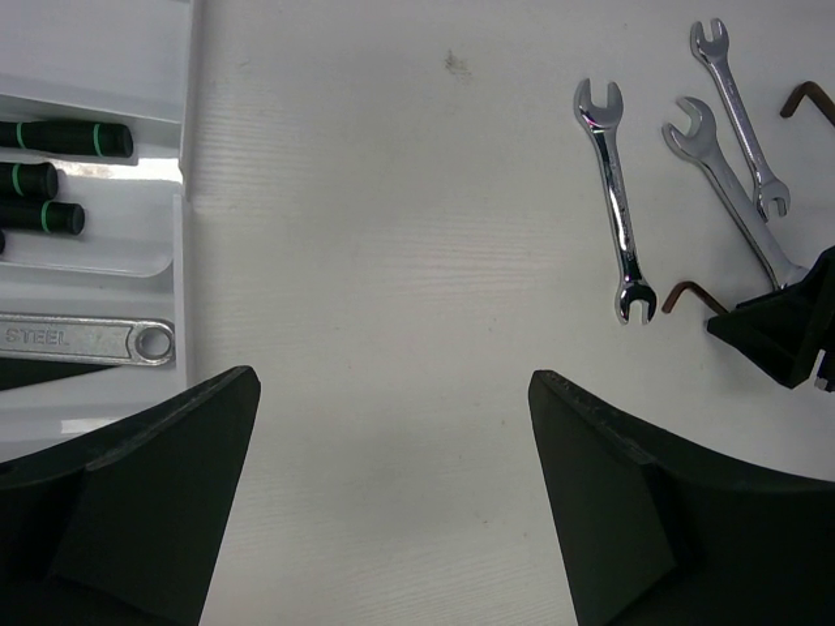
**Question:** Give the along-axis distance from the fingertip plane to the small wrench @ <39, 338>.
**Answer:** 7.8 centimeters

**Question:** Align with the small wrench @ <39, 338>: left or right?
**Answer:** left

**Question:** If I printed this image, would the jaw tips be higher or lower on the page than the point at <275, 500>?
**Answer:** higher

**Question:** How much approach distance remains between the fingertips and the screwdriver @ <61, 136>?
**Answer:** 15.2 centimeters

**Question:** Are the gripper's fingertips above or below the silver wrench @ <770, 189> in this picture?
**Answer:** below

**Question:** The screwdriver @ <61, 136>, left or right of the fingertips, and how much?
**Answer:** 17.4 centimeters left

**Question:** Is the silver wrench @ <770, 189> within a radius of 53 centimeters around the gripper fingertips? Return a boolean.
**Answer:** true

